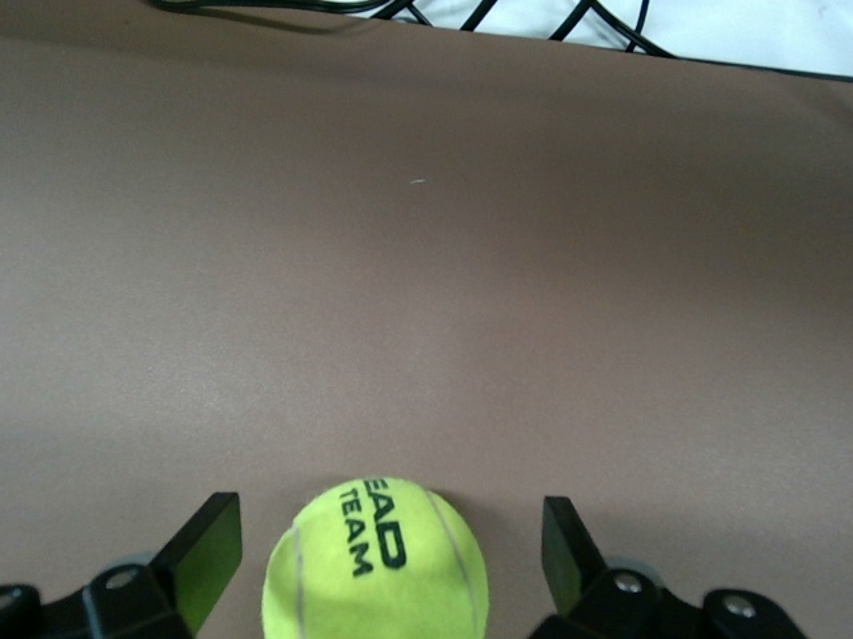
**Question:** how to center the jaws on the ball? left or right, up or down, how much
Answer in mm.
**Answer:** Left: 3 millimeters, then down: 1 millimeter

